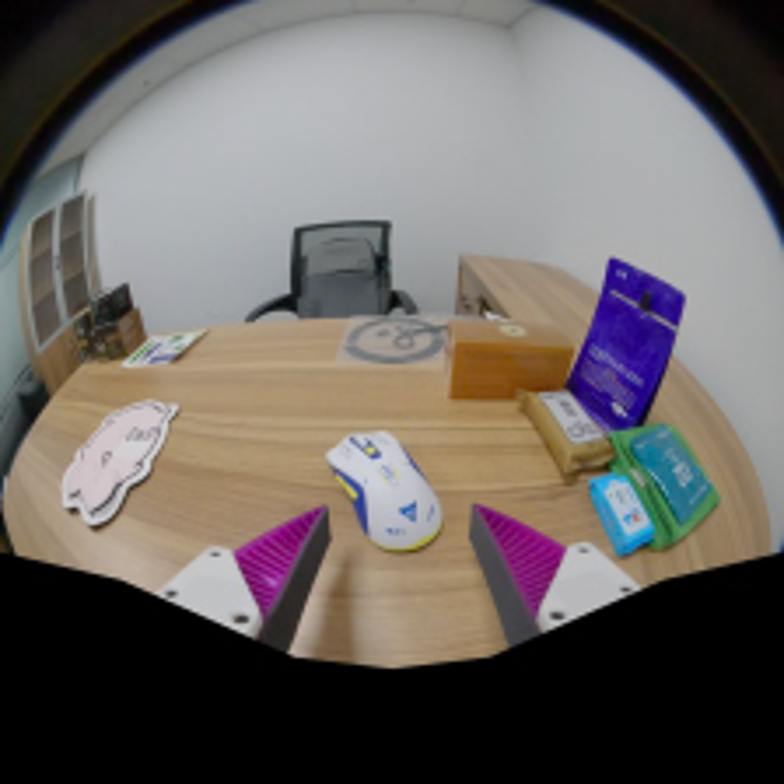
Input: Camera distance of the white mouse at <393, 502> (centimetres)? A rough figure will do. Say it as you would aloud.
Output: Twenty-one centimetres
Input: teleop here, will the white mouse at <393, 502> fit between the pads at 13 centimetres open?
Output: Yes
